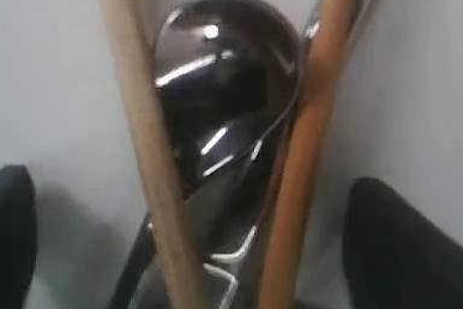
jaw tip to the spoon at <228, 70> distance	4 cm
